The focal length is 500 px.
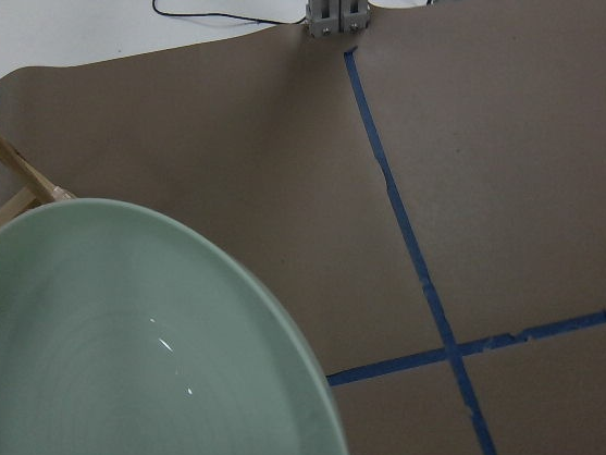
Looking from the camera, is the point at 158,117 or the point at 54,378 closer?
the point at 54,378

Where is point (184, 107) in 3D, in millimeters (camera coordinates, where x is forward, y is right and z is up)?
(531, -124, 126)

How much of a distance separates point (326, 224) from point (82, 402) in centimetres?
28.0

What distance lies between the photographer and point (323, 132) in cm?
49.7

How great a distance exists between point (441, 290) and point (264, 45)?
33.5 cm

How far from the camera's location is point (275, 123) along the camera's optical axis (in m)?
0.508

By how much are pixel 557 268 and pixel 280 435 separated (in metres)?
0.318

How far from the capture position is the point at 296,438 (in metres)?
0.175

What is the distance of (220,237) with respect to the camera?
1.487 ft

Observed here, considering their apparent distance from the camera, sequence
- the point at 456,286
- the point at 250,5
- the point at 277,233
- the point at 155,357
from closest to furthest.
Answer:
the point at 155,357 < the point at 456,286 < the point at 277,233 < the point at 250,5

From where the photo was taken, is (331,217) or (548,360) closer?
(548,360)

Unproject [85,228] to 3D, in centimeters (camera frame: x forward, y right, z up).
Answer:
(19.7, -8.4, 0.0)

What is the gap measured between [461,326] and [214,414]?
0.261 metres

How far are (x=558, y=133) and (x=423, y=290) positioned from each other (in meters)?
0.208

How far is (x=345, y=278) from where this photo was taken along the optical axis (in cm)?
42.2

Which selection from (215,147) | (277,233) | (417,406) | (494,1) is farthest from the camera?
(494,1)

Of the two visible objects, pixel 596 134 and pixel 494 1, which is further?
pixel 494 1

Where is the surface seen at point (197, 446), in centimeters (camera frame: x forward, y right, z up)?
(18.3, -3.8, -7.9)

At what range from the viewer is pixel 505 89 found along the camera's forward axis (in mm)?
501

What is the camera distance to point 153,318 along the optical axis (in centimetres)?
19.3

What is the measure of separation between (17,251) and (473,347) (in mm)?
315

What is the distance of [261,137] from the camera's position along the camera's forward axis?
0.501 m

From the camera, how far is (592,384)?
36.2 centimetres
